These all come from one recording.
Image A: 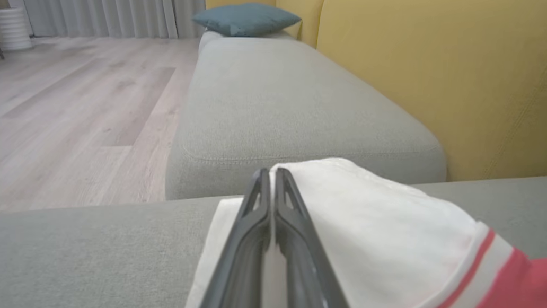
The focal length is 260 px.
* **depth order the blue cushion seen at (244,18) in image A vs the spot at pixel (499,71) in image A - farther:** blue cushion seen at (244,18) in image A
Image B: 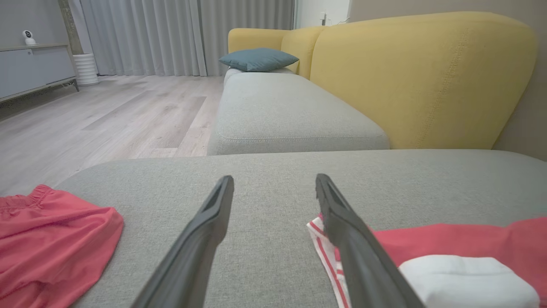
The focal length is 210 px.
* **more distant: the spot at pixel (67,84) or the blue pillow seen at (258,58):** spot at pixel (67,84)
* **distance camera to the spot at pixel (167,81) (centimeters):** 294.3
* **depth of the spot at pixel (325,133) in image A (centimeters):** 49.5
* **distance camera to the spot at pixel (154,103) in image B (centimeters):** 196.3
